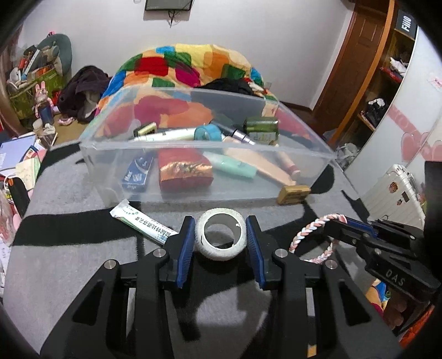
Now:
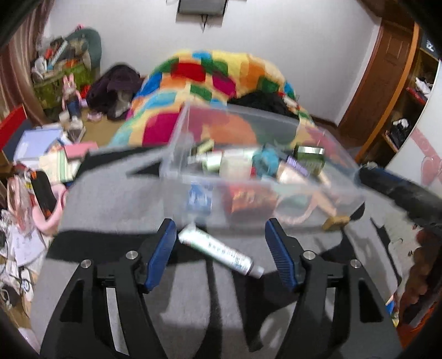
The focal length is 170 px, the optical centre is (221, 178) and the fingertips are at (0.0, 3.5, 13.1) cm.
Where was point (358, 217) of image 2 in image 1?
[325, 190]
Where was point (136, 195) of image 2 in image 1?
[80, 180]
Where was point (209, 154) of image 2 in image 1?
[149, 135]
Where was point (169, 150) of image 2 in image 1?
[95, 125]
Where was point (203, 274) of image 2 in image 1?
[133, 250]
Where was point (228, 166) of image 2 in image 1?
[163, 140]
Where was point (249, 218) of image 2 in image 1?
[186, 192]
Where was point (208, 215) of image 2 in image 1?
[143, 192]
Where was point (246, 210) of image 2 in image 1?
[175, 179]
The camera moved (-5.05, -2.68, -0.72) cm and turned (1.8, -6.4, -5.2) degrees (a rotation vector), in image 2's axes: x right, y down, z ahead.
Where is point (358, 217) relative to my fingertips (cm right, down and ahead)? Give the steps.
Same point in image 1: (325, 190)
Lens distortion: too large to triangulate
Depth ≈ 22.3 cm
Right of the camera ≈ 24.5 cm
Down from the camera ≈ 7.0 cm
Offset = (right, down, depth) - fingertips = (24.5, 7.0, 22.3) - (0.0, 3.5, 13.1) = (24.5, 3.5, 9.2) cm
Between the fingers? no
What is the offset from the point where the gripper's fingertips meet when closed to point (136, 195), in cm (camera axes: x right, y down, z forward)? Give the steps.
Same point in image 1: (80, 180)
Lens distortion: too large to triangulate
Depth ≈ 17.3 cm
Right of the camera ≈ -9.5 cm
Down from the camera ≈ 1.9 cm
Offset = (right, down, depth) - fingertips = (-9.5, 1.9, 17.3) - (0.0, 3.5, 13.1) = (-9.5, -1.6, 4.2) cm
Between the fingers? no
